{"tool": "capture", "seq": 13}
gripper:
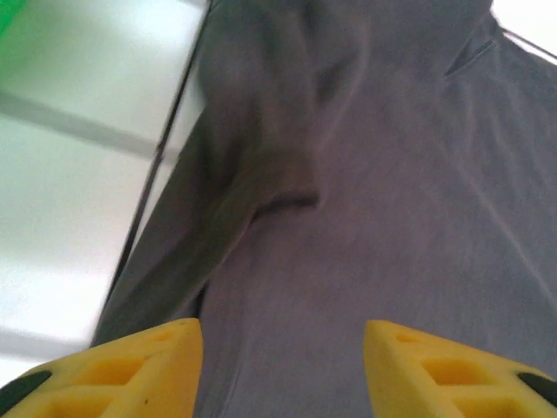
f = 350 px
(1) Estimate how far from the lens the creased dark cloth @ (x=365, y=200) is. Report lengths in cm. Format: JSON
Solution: {"result_cm": 21.1}
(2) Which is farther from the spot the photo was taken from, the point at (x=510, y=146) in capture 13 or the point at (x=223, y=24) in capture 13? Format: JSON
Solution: {"result": "point at (x=510, y=146) in capture 13"}
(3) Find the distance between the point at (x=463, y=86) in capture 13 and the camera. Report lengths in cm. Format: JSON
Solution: {"result_cm": 25.8}
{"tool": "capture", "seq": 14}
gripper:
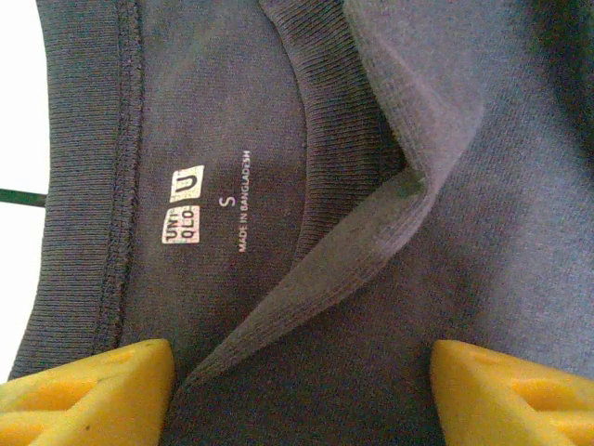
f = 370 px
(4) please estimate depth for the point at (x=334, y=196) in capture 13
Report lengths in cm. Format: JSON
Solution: {"result_cm": 20.5}
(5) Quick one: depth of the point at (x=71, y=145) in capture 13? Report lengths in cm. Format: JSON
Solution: {"result_cm": 16.5}
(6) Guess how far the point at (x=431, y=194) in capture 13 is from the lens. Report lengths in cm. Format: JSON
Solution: {"result_cm": 22.8}
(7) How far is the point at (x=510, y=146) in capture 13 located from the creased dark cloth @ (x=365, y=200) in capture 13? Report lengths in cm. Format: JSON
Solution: {"result_cm": 14.1}
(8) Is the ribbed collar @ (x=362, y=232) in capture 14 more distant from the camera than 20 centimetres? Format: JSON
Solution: {"result": false}
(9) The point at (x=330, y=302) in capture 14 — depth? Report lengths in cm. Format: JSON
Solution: {"result_cm": 8.6}
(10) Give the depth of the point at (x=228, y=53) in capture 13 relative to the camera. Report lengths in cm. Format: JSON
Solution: {"result_cm": 20.1}
